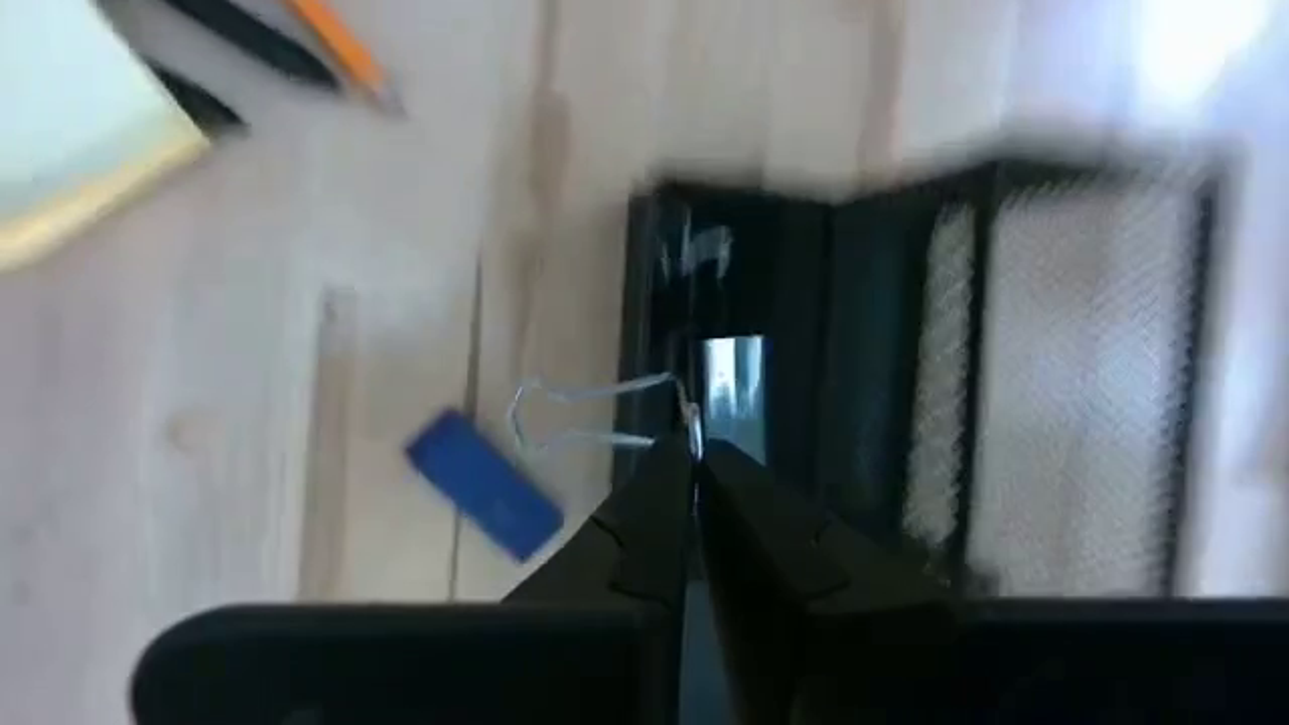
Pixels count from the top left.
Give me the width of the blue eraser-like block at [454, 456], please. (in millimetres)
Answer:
Roughly 20 millimetres.
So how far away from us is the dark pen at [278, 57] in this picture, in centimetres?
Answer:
Roughly 17.9 centimetres.
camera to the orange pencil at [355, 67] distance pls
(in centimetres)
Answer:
Roughly 18.2 centimetres.
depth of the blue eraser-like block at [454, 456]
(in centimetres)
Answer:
Roughly 19.4 centimetres.
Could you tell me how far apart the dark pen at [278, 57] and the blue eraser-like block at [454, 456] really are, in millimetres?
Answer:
Roughly 121 millimetres.
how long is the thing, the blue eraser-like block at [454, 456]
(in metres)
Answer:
Roughly 0.050 metres.
